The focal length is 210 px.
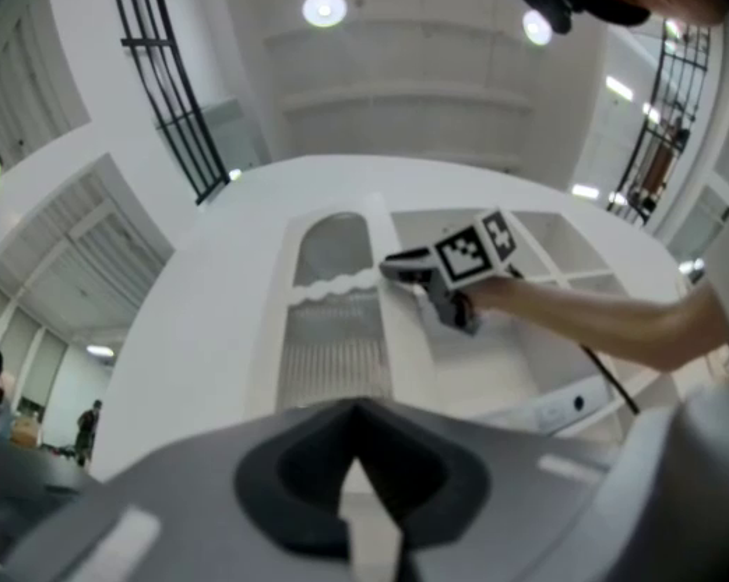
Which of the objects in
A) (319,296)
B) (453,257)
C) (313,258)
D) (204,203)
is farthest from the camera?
(204,203)

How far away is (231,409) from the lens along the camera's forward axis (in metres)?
0.491

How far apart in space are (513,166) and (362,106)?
4234 millimetres

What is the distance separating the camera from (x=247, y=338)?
25.26 inches

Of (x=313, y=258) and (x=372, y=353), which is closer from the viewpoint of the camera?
(x=372, y=353)

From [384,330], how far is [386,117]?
515.0 centimetres

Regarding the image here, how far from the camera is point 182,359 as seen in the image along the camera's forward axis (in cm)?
59.8

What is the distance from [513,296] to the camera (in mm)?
229

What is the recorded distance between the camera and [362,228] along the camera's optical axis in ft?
1.806

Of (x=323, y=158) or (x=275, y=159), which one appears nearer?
(x=323, y=158)

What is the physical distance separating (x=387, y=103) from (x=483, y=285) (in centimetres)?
515.0

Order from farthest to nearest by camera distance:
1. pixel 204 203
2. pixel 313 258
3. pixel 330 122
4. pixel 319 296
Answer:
pixel 330 122 > pixel 204 203 > pixel 313 258 > pixel 319 296

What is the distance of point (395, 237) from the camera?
1.676 ft

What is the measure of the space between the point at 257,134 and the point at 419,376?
13.196 feet

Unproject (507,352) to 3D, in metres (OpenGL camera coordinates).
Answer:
(0.433, -0.183, -0.559)

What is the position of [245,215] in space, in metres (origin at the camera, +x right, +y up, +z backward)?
(-0.779, 0.503, -1.224)

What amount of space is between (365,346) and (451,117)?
18.614ft

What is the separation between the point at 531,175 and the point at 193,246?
7095 millimetres

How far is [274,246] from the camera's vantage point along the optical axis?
3.140 ft

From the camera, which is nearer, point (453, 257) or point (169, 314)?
point (453, 257)

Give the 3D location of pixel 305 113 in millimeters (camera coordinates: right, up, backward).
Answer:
(-1189, 3734, -3556)

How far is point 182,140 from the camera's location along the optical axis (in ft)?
4.157

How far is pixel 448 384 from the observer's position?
0.522 metres
